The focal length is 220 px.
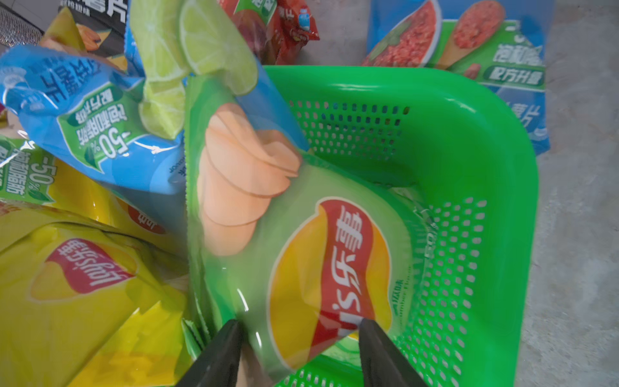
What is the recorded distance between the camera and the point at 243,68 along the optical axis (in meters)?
0.12

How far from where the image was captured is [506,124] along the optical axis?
0.405 ft

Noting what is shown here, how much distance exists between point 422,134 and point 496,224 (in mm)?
76

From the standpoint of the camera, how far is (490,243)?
12.3 centimetres

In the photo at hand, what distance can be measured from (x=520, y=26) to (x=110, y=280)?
268 mm

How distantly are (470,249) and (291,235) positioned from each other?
119 millimetres

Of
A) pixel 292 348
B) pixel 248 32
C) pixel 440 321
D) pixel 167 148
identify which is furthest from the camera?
pixel 248 32

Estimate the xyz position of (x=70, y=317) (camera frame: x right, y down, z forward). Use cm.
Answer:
(-9.4, 4.3, 8.8)

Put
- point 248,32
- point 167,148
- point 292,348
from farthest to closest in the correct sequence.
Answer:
point 248,32
point 167,148
point 292,348

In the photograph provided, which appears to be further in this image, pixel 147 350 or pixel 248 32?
pixel 248 32

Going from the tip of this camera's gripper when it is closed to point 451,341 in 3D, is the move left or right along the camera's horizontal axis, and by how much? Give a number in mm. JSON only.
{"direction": "right", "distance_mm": 93}

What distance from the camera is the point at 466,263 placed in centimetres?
13.5

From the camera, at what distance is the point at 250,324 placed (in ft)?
0.28

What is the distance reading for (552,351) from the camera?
7.04 inches

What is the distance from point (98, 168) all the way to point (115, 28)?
0.26 metres

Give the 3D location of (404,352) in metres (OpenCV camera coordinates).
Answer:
(0.080, 0.107, 0.168)

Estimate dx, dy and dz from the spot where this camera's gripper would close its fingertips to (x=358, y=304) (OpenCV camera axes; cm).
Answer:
(2.5, -0.9, 0.2)

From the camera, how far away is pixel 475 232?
13.3 cm

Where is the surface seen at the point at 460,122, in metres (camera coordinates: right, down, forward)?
(0.102, -0.049, 0.139)

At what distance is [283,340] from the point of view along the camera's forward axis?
8.6 centimetres

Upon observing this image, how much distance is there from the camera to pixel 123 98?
114mm

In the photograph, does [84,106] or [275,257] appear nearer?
[275,257]

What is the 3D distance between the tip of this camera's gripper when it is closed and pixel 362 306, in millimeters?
28

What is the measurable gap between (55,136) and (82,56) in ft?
0.14

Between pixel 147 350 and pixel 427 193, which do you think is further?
pixel 427 193

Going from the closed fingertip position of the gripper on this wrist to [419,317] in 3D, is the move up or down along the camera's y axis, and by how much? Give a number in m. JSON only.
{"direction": "down", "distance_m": 0.029}
